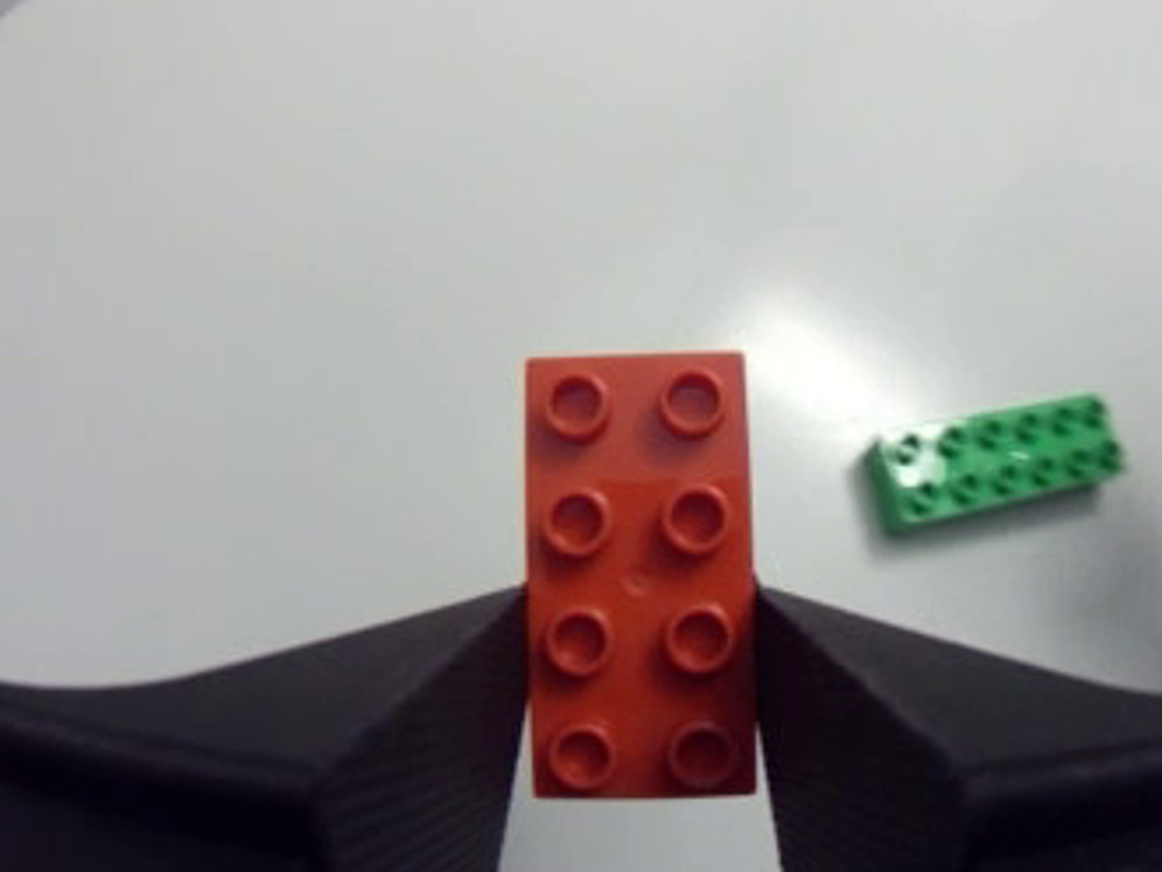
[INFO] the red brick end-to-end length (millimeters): 64
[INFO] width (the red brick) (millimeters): 32
